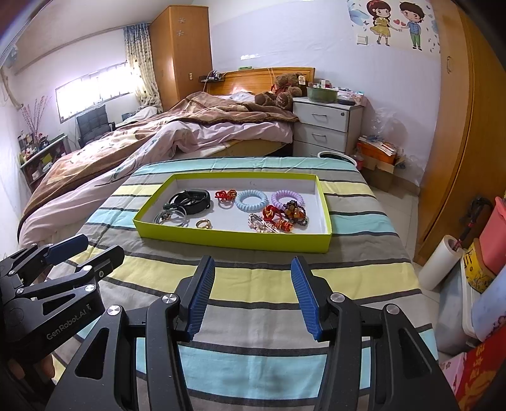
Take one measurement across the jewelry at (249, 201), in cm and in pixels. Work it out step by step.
Physical size ≈ 5.4 cm
Edge pixels: (235, 201), (268, 201)
Size in the image = 268 − 235 = 33 px
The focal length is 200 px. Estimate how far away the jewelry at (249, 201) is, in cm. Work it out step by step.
Distance from the camera = focal length × physical size / size in the image = 200 × 5.4 / 33 = 32.7 cm
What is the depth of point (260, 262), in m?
0.231
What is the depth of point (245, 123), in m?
1.067
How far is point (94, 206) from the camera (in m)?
0.544
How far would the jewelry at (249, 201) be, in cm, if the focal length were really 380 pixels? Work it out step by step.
Distance from the camera = focal length × physical size / size in the image = 380 × 5.4 / 33 = 62.2 cm
